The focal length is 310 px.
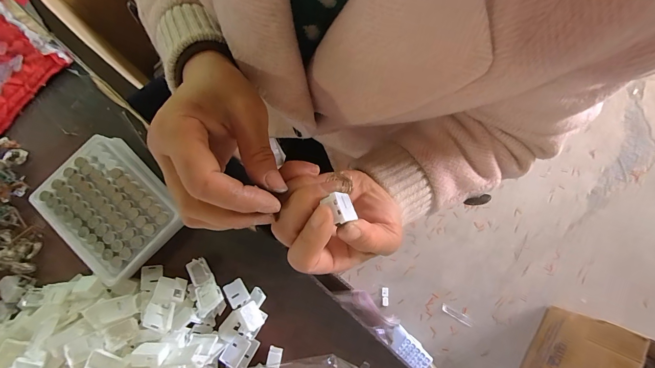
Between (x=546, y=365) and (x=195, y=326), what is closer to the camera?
(x=195, y=326)

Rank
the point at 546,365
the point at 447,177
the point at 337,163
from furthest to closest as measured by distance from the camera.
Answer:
the point at 546,365 > the point at 337,163 > the point at 447,177

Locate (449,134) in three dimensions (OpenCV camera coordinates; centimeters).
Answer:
(11.7, -4.8, 30.0)

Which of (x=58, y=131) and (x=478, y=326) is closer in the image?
(x=58, y=131)

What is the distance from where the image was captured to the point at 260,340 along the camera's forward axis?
0.31 meters

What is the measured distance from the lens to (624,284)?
39.21 inches

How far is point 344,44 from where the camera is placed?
20.7 cm

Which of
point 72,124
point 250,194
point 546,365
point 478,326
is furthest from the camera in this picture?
point 478,326

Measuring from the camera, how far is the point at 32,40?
379 millimetres

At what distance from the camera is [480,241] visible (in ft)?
3.41

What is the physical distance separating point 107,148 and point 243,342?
246mm

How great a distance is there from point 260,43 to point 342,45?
0.183 ft

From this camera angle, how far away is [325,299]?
0.33 m

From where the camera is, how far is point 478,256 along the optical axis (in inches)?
40.53

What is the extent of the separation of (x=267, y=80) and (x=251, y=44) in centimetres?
2.9

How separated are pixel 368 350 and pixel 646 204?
1240 millimetres

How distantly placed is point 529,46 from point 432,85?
0.182 feet

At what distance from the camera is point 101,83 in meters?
0.37

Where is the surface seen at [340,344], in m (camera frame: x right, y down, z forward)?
(0.013, 0.162, 0.315)

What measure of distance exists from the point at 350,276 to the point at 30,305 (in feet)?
2.70

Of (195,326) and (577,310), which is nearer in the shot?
(195,326)

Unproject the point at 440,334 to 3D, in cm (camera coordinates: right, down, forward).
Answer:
(35.4, 47.2, 97.5)

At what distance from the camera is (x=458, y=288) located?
1.01 metres
